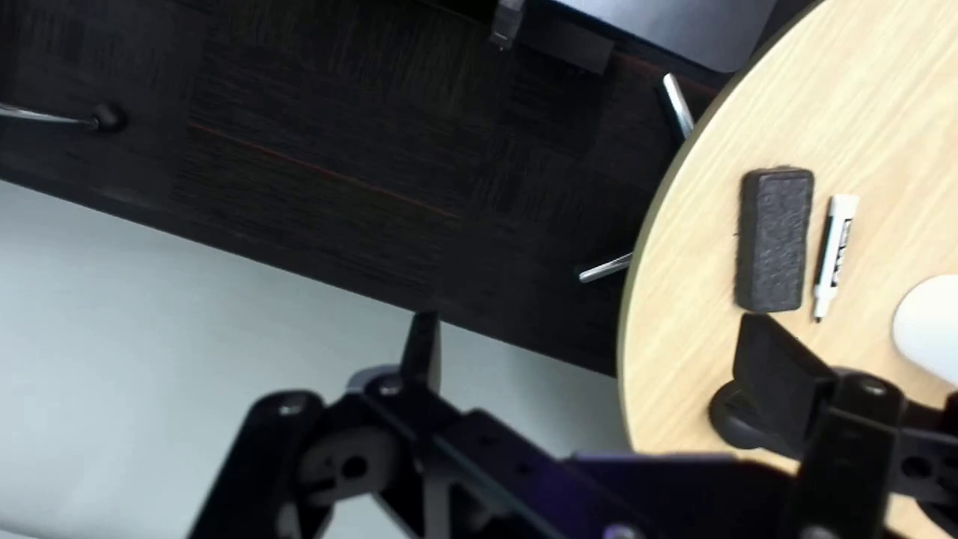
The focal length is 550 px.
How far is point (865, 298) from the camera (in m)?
0.515
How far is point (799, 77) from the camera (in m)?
0.462
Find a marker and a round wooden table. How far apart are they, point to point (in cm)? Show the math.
Marker: pixel (835, 254), depth ≈ 48.5 cm
Round wooden table: pixel (673, 337), depth ≈ 52.1 cm
Difference across the image ≈ 15.2 cm
Depth difference = 52.1 − 48.5 = 3.6 cm
Distance = √(difference across the image² + depth difference²) = √(15.2² + 3.6²) = 15.6 cm
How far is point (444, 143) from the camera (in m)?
1.182
